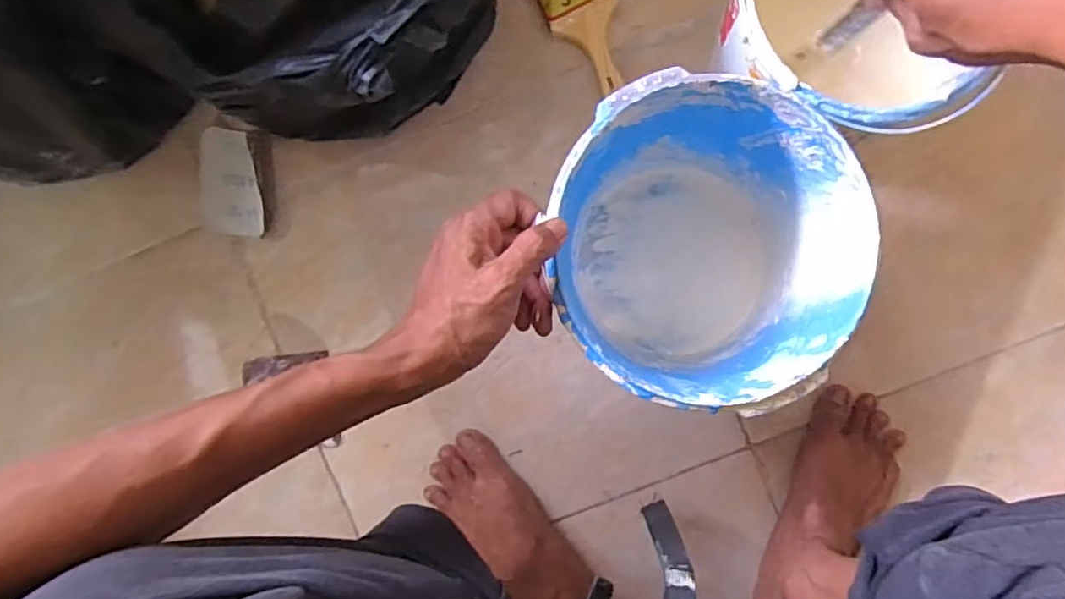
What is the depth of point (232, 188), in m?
0.581
